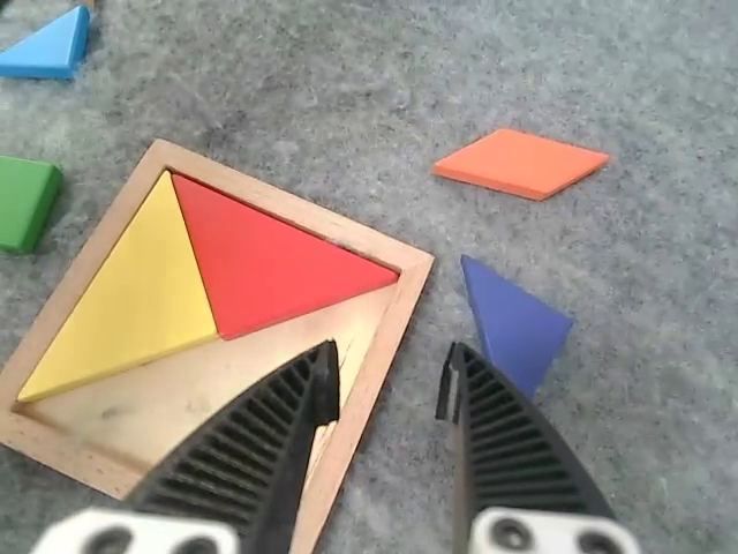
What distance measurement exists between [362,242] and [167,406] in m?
0.095

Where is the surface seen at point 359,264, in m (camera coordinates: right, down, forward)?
(-0.002, -0.003, 0.201)

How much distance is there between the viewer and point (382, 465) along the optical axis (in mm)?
190

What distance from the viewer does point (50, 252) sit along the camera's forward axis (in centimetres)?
20.7

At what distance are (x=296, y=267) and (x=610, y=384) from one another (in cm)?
12.9

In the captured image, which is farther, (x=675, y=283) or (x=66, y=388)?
(x=675, y=283)

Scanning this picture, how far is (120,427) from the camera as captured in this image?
0.187 m

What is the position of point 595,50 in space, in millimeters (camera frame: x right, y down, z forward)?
(110, -106, 249)

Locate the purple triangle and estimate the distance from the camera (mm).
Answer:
(513, 324), 198 mm

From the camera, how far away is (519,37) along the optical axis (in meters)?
0.249

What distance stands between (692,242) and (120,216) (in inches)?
9.24

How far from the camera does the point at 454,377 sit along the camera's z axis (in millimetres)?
121

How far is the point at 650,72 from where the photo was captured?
0.811 ft

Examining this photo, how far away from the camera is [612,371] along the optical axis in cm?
20.5

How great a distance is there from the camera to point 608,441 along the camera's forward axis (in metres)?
0.197

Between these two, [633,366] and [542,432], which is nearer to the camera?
[542,432]

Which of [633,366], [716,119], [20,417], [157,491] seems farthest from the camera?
[716,119]
